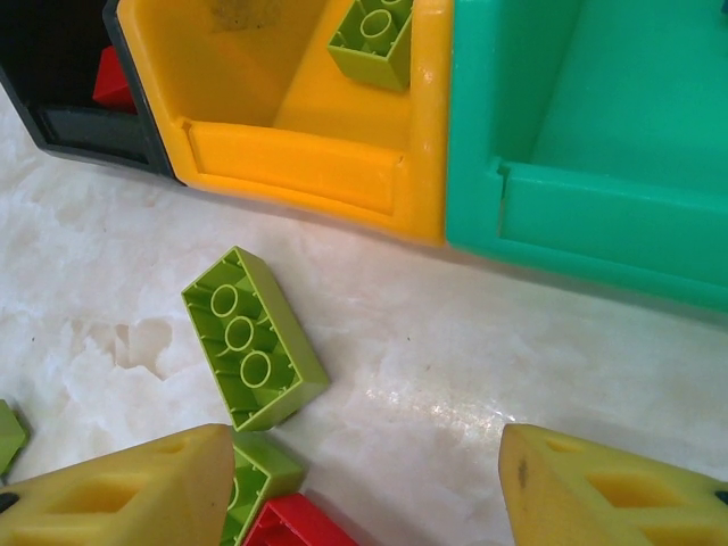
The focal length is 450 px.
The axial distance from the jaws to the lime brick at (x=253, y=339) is 2.7 inches.
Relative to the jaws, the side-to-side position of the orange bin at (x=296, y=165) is 0.9 inches to the left.
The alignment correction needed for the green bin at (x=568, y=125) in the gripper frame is 2.8 inches to the right and 2.1 inches up.
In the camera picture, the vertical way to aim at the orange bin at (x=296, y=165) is up.
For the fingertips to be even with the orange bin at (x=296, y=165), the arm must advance 3.4 inches.
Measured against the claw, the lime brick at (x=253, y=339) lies left.
